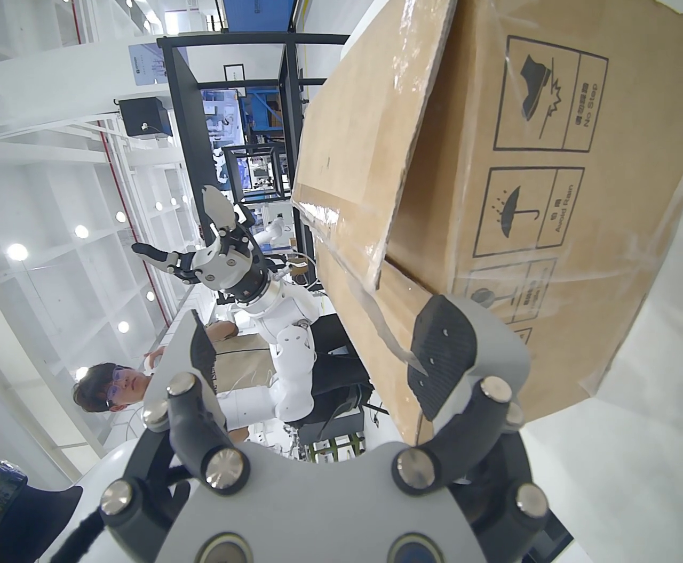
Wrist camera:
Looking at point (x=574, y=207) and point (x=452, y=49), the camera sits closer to point (x=452, y=49).
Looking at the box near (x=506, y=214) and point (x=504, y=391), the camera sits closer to point (x=504, y=391).
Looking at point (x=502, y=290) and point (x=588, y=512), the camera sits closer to point (x=502, y=290).
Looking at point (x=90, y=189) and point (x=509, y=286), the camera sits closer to point (x=509, y=286).
